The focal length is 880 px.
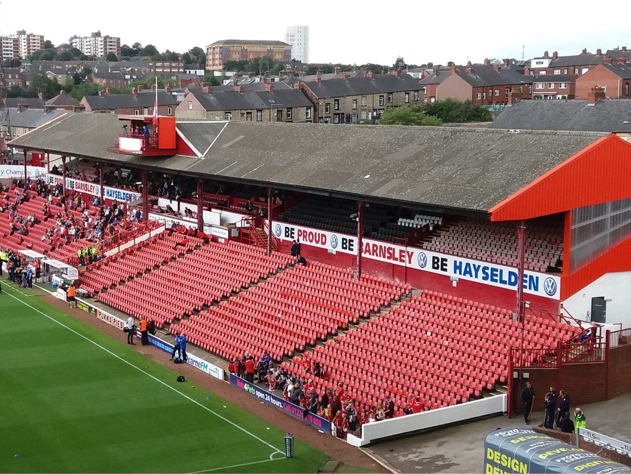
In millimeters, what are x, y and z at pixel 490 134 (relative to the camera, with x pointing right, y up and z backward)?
(6172, 3623, -30892)

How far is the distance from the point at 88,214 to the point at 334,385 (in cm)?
2692

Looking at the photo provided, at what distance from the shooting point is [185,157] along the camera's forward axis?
41.6 metres

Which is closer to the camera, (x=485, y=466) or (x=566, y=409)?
(x=485, y=466)

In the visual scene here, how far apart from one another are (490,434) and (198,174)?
24.3 m

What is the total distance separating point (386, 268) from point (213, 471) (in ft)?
43.2

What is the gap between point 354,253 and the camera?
109ft

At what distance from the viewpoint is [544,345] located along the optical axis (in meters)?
23.8

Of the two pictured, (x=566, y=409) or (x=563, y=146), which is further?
(x=563, y=146)

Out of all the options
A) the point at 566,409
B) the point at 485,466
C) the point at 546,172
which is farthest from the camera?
the point at 546,172

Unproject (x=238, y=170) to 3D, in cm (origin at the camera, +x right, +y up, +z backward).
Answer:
(-321, 278, -3663)

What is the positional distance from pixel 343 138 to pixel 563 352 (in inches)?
635

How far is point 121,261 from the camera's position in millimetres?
40650

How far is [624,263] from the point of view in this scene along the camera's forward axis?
90.3ft

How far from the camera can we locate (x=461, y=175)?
28.1m

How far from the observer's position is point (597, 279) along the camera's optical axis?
26708 millimetres

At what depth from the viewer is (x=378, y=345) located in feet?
87.0

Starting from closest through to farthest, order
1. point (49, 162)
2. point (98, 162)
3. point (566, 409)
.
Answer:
point (566, 409) → point (98, 162) → point (49, 162)

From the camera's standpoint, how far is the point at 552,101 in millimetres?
60409

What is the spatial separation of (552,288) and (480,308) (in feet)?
7.36

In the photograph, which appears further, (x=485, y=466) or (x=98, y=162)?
(x=98, y=162)

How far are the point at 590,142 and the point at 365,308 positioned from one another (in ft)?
28.9

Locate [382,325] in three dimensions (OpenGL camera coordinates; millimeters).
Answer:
(2101, -2793, -27564)
